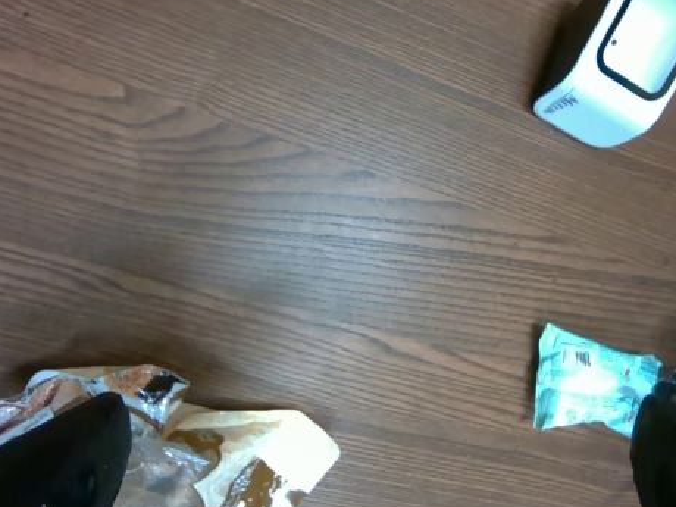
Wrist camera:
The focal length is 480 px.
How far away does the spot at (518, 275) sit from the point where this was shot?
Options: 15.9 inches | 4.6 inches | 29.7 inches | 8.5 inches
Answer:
15.9 inches
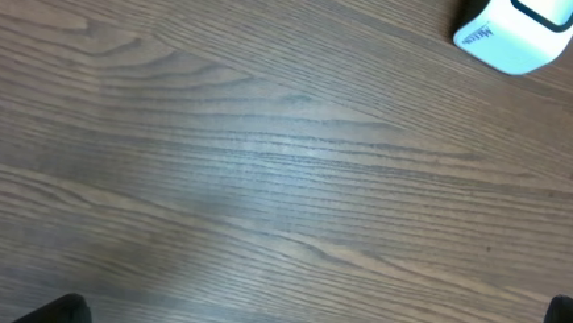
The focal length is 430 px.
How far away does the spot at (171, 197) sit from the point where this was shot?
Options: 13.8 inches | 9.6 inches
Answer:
13.8 inches
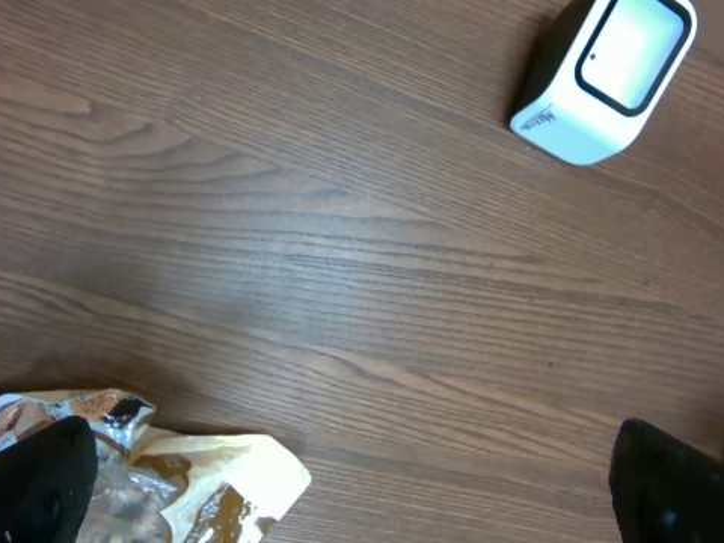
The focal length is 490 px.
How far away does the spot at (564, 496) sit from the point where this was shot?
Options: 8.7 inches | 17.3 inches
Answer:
17.3 inches
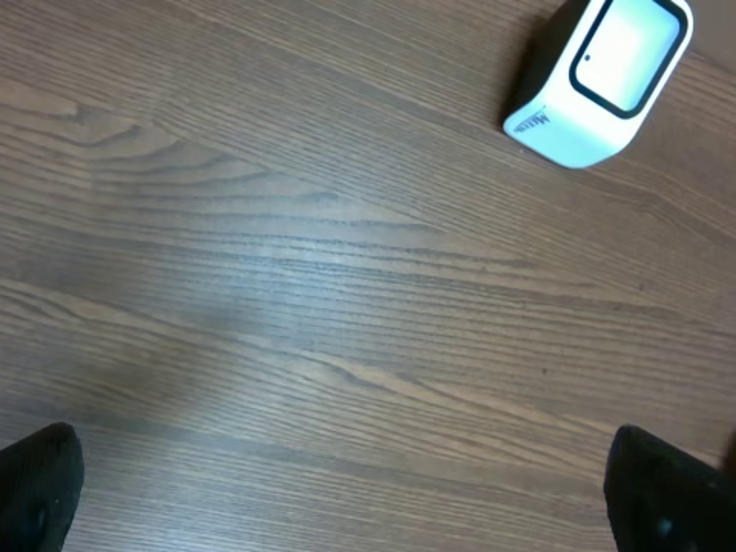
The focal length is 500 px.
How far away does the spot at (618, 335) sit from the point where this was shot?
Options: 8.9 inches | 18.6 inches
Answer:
18.6 inches
